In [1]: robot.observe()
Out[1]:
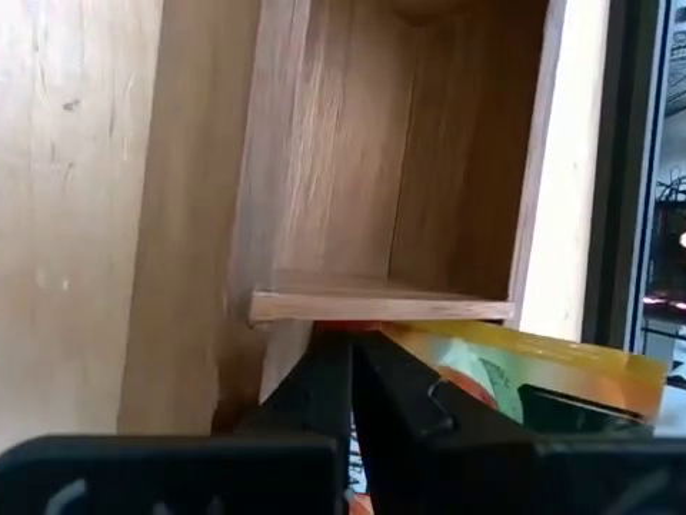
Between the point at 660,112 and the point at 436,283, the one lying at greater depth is the point at 660,112.
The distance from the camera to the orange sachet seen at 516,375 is 0.099 m.
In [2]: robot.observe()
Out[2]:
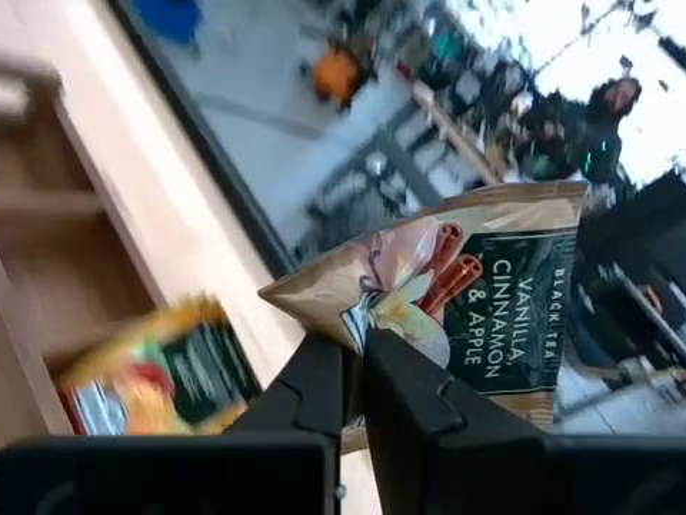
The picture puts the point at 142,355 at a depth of 0.200 m.
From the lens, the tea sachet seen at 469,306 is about 0.111 m away.
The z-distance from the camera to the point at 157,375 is 0.197 m.
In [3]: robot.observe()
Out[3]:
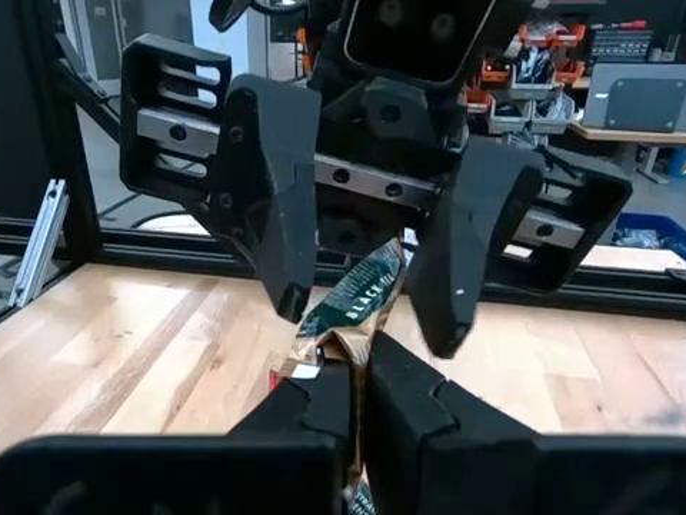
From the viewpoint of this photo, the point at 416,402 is 0.068 m away.
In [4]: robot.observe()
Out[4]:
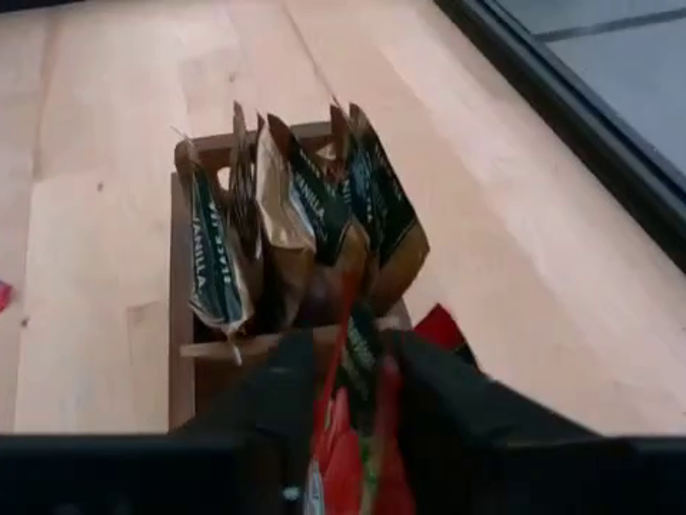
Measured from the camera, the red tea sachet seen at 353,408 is 0.102 m away.
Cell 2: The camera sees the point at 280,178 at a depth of 2.552 m.
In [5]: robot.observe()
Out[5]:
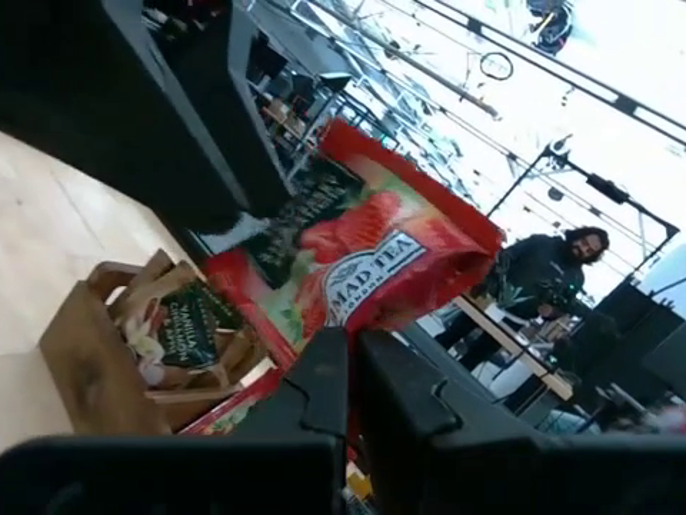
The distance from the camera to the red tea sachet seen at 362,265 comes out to 0.110 m.
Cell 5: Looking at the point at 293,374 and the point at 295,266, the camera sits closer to the point at 293,374.
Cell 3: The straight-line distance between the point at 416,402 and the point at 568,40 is 2.068 m.
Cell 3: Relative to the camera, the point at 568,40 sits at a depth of 1.779 m.
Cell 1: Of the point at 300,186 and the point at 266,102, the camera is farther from the point at 300,186.
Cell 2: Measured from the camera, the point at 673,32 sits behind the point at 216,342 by 2.714 m.
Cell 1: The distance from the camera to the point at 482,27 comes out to 0.126 m.
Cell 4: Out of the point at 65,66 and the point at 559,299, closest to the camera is the point at 559,299.
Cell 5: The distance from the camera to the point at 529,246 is 2.684 m.
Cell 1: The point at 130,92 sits 0.092 m from the camera.
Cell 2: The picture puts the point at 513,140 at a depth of 2.966 m.
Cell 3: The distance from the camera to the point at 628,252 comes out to 0.622 m.
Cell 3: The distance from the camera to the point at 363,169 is 0.170 m.
